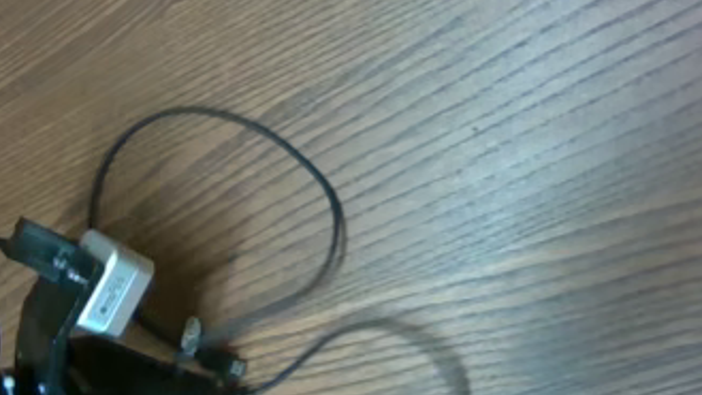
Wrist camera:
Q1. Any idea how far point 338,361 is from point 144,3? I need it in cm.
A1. Approx. 25 centimetres

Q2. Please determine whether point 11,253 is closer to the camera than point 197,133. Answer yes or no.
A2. Yes

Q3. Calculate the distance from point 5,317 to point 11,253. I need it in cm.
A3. Approx. 19 centimetres

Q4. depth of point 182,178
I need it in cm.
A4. Approx. 42 centimetres

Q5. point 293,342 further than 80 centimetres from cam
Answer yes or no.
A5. No

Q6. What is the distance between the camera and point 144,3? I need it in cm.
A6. Approx. 42 centimetres

